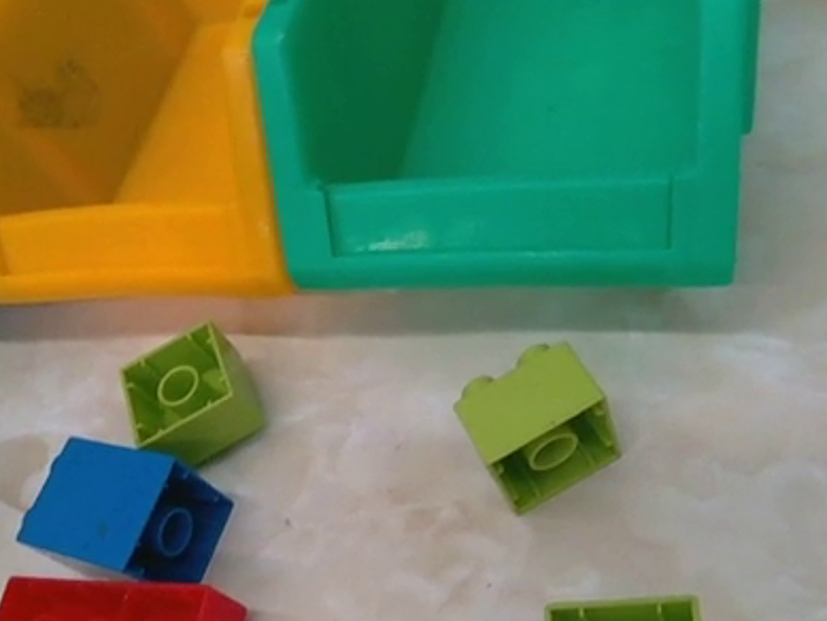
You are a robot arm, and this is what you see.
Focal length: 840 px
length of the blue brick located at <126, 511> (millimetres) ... 48
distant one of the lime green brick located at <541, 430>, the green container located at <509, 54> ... green container
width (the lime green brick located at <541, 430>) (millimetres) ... 31
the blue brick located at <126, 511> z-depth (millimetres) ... 214
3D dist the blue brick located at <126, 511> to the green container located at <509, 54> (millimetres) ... 205
